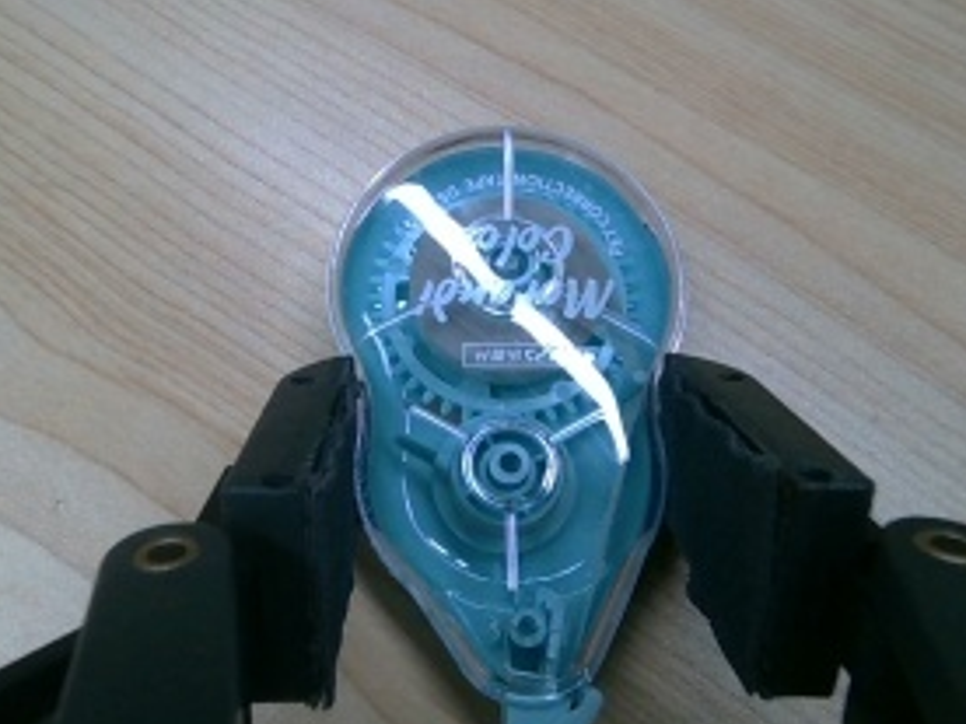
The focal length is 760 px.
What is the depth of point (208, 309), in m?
0.122
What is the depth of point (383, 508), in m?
0.090
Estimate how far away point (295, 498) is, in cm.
6.8
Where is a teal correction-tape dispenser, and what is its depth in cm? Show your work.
Position in the image: (502, 264)
Opposite edges: (504, 131), (504, 704)
Apparent size = 704 - 131 = 573 px
Actual size: about 7.5 cm
Depth = focal length * actual size / apparent size = 760 * 7.5 / 573 = 9.9 cm
